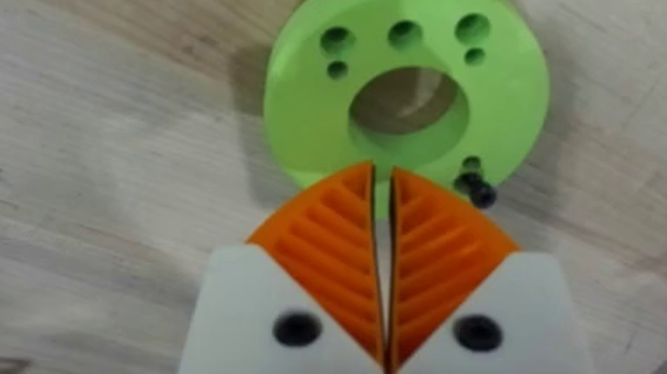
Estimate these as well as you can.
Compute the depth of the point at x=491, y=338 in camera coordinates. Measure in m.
0.114 m
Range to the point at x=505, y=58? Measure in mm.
185 mm
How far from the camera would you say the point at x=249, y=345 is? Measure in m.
0.115 m
